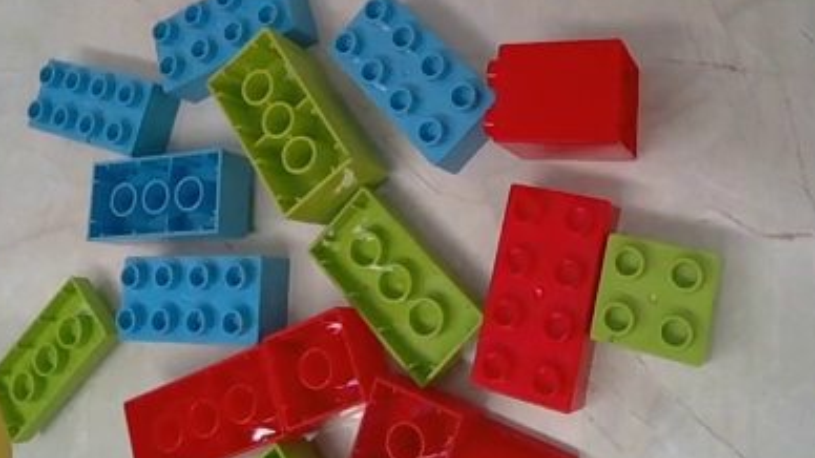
Question: If y increases upward from the bottom of the image, is the y of the lime square minus the y of the red cube seen at x=566, y=99 negative or positive?
Answer: negative

Question: Suppose the lime square stays put and the gripper edges left from the camera's view. Does the gap between them shrink?
Answer: no

